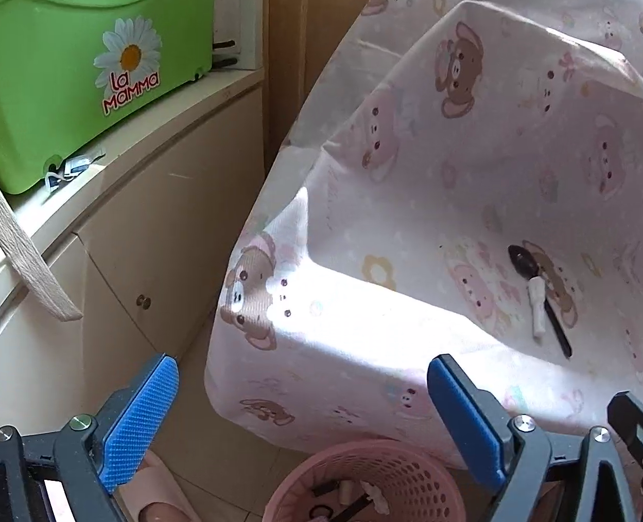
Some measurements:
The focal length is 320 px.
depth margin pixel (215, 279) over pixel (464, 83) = 361 mm.
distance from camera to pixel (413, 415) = 203 mm.
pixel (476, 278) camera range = 233 mm.
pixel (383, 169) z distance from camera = 270 mm.
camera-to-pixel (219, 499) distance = 417 mm.
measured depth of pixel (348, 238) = 243 mm.
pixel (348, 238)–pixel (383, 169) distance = 77 mm.
